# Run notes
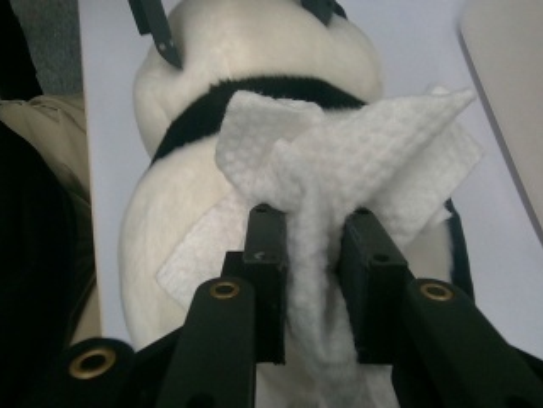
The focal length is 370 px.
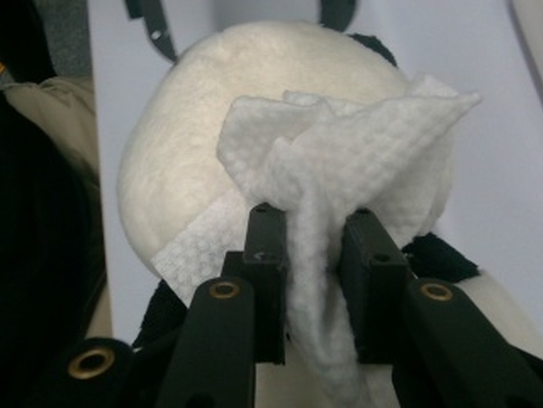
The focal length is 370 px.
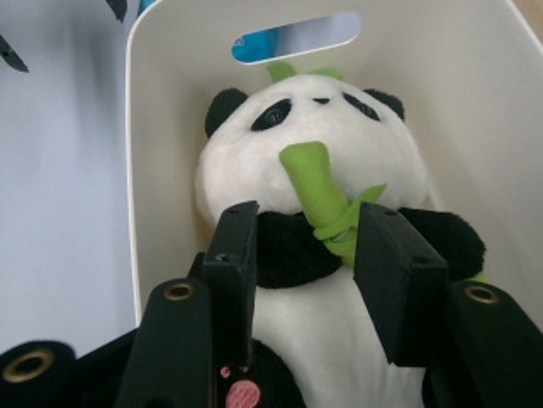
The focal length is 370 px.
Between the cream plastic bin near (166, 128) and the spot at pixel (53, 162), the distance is 19.6 centimetres.
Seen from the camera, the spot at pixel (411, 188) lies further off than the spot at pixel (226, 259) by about 12.2 centimetres.
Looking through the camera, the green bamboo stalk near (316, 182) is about 14.5 centimetres away.
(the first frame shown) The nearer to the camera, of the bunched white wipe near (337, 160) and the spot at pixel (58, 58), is the bunched white wipe near (337, 160).
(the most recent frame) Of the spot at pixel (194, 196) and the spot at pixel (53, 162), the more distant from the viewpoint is the spot at pixel (53, 162).
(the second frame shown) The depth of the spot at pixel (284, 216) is 9.4 centimetres.
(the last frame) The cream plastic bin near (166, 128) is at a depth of 20.3 centimetres.
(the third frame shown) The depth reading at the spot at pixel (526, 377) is 5.0 centimetres.
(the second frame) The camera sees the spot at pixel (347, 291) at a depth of 8.6 centimetres.
